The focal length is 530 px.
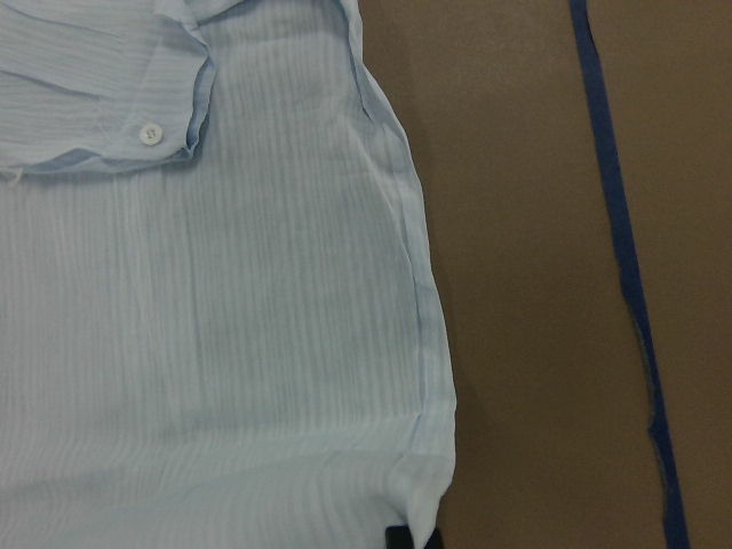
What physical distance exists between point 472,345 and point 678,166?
0.13m

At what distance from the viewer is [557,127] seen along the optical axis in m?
0.27

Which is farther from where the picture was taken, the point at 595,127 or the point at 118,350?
the point at 118,350

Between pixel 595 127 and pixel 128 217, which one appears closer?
pixel 595 127

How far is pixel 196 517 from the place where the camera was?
0.728ft

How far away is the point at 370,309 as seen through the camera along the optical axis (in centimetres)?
27.0

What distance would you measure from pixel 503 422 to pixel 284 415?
10.9 cm

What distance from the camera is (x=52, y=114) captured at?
0.31 m

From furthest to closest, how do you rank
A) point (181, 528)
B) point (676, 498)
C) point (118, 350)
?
point (118, 350) → point (676, 498) → point (181, 528)

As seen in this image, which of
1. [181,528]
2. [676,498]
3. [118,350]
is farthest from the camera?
[118,350]

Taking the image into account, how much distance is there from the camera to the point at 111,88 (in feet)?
1.00

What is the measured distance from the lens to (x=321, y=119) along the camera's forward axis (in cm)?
28.4

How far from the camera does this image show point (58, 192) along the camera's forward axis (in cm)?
30.5

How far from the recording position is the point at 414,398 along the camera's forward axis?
0.26 m

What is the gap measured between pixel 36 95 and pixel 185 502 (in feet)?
0.81

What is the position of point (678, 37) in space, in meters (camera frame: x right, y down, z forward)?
(0.156, -0.118, 0.263)

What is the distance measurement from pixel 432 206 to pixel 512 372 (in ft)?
0.30

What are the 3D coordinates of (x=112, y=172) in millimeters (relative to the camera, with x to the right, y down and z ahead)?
(-145, -57, 300)

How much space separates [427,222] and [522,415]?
0.11 metres

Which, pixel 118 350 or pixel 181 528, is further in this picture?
pixel 118 350

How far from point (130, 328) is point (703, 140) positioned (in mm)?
309

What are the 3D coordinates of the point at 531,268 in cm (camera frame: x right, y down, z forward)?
(8.1, -0.2, 26.1)

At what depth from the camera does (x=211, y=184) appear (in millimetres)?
291
